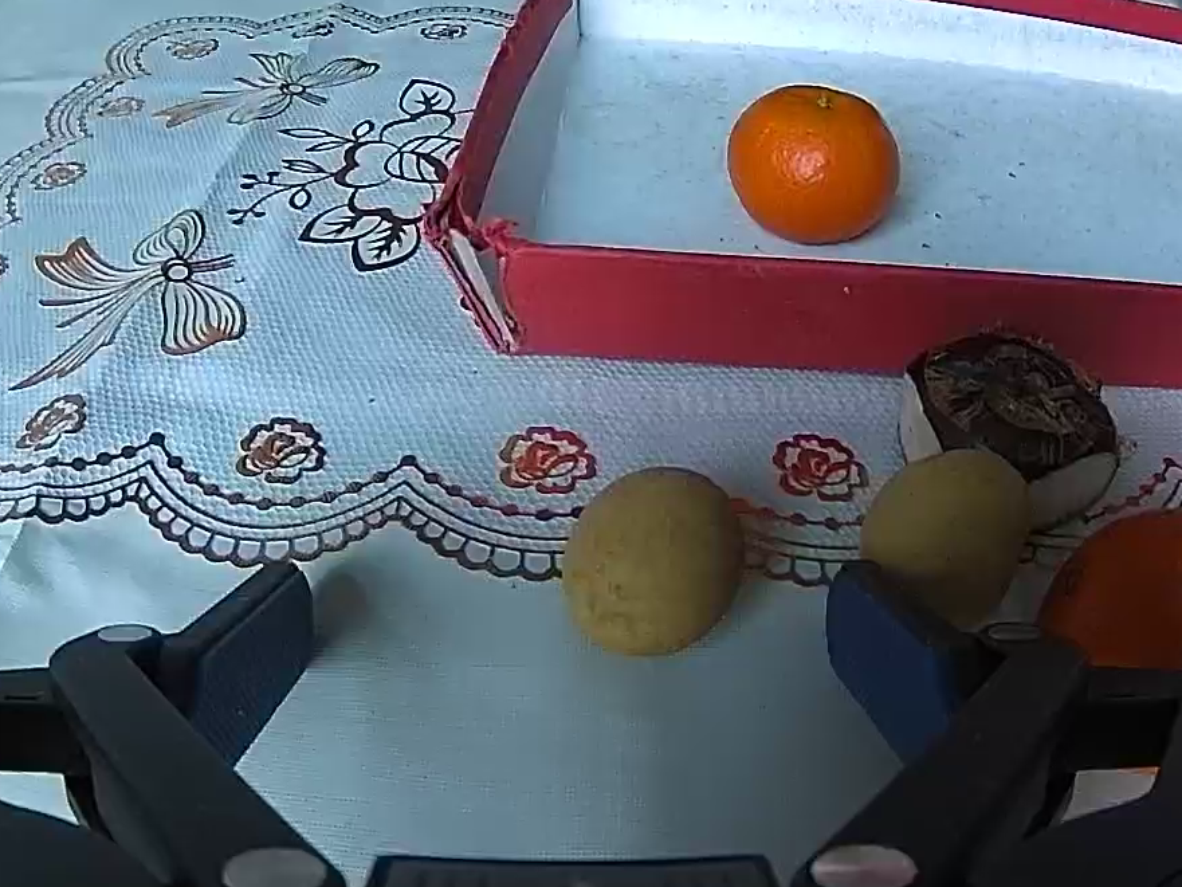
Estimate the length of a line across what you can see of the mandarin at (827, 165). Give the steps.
Actual size ≈ 4.3 cm
Edge pixels: (727, 165), (899, 165)
Apparent size = 899 - 727 = 172 px
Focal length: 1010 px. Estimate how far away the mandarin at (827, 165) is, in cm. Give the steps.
Depth = focal length · actual size / apparent size = 1010 · 4.3 / 172 = 25.2 cm
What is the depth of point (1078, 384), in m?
0.18
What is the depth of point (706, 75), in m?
0.33
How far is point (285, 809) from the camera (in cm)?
13.4
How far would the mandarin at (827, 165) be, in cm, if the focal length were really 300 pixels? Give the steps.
Depth = focal length · actual size / apparent size = 300 · 4.3 / 172 = 7.5 cm
